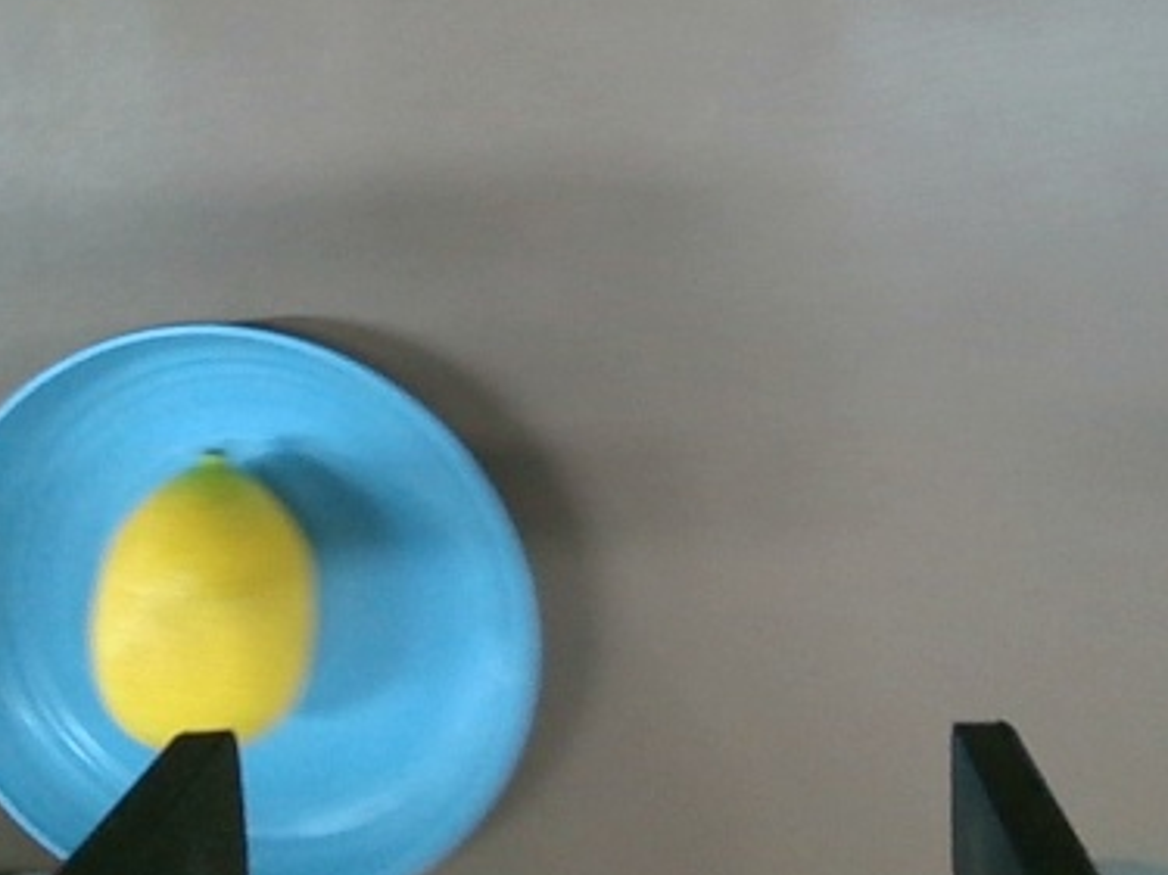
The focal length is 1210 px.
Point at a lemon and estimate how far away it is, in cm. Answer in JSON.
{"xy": [207, 602], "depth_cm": 32.6}
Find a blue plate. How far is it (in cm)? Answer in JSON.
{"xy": [394, 758], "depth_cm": 38.7}
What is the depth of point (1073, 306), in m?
0.37
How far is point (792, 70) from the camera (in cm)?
36.2
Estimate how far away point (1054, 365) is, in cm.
37.0
